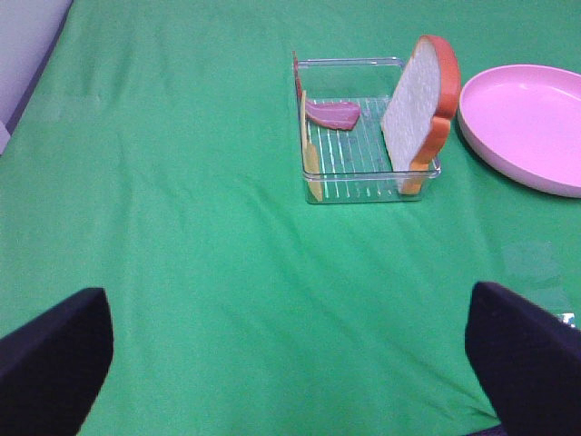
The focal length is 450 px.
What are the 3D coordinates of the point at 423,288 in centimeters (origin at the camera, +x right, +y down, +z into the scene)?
(12.1, 8.1, 40.3)

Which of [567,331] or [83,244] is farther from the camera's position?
[83,244]

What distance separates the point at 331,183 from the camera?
45.8 cm

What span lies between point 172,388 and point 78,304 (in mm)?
273

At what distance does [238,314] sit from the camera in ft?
1.261

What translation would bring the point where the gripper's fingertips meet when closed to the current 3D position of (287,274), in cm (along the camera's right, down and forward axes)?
(-0.1, 3.8, 28.9)

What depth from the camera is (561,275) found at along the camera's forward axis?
1.356 feet

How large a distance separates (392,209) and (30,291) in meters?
0.346

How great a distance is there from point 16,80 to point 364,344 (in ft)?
1.695

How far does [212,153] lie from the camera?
0.508m

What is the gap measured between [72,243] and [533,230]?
447 millimetres

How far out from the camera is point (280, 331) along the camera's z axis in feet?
1.230

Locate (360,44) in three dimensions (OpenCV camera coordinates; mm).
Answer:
(105, -222, 654)

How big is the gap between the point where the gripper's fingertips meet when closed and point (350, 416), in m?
0.254

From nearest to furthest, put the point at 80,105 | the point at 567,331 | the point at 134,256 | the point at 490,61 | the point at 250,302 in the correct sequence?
the point at 567,331 → the point at 250,302 → the point at 134,256 → the point at 80,105 → the point at 490,61

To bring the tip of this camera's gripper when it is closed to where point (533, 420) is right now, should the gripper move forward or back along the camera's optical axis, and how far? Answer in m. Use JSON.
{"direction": "back", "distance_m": 0.027}

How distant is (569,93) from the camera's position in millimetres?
565

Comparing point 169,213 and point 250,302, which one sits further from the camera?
point 169,213

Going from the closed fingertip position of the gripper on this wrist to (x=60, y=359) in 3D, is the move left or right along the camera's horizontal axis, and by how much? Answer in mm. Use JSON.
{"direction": "left", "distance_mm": 48}

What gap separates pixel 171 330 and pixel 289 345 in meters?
0.099

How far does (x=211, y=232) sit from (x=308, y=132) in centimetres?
14.9

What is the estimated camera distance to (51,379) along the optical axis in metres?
0.092

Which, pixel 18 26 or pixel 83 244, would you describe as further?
pixel 18 26

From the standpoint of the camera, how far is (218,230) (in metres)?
0.440

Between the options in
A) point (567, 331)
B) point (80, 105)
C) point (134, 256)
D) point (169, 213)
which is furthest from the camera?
point (80, 105)

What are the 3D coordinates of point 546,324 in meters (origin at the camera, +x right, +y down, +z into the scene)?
(0.053, 0.026, 0.093)

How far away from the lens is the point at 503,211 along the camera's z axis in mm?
461
